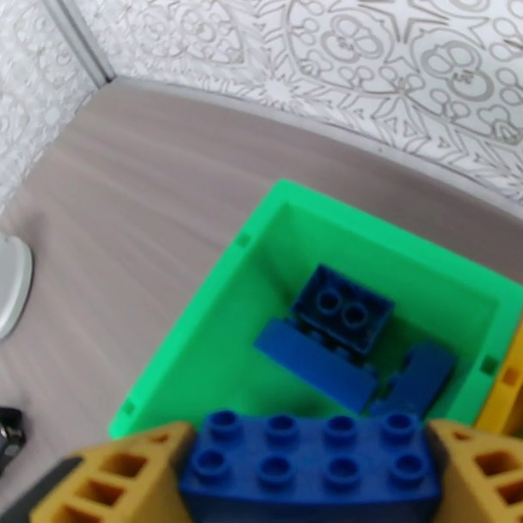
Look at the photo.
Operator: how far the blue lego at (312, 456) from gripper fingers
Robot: 0.7 in
